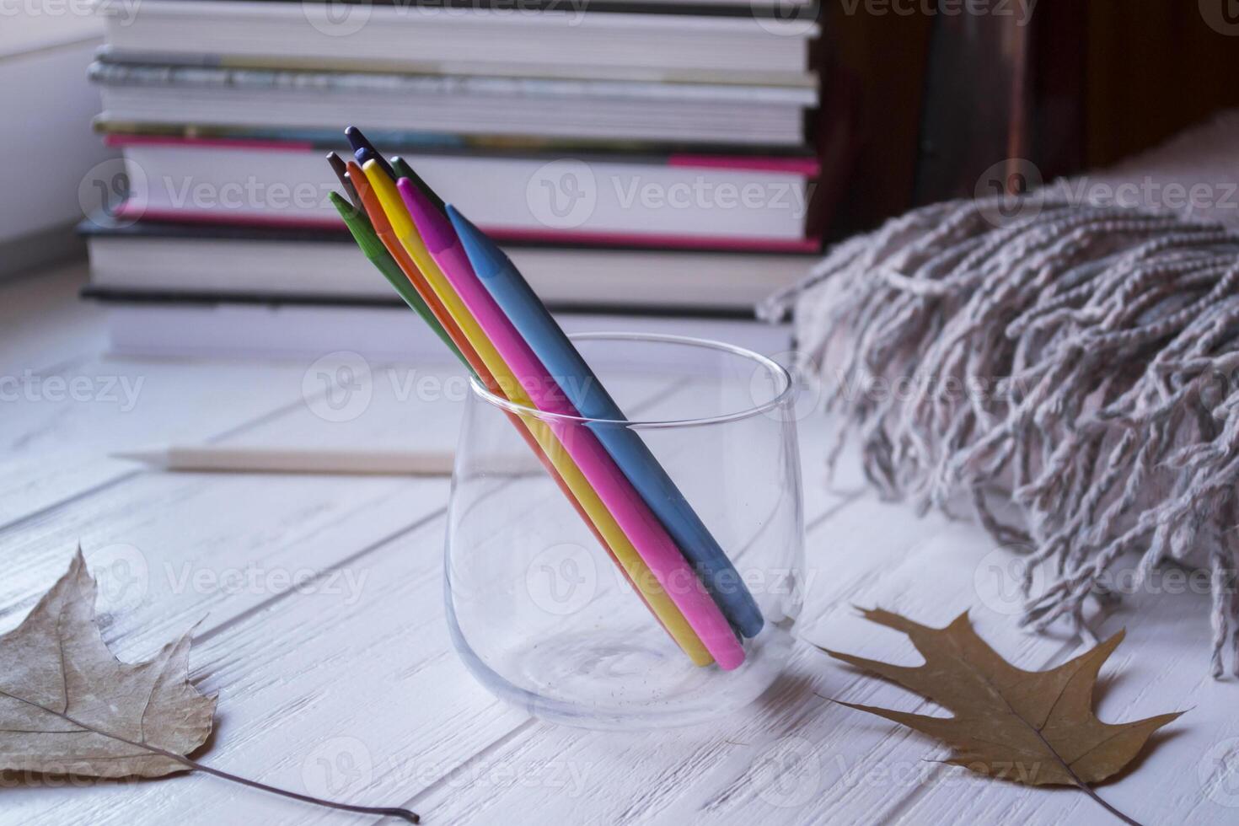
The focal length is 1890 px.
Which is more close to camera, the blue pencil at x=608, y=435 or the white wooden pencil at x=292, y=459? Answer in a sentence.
The closer one is the blue pencil.
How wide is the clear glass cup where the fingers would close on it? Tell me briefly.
Approximately 97 mm.
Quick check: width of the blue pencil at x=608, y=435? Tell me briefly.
Looks like 7 mm.
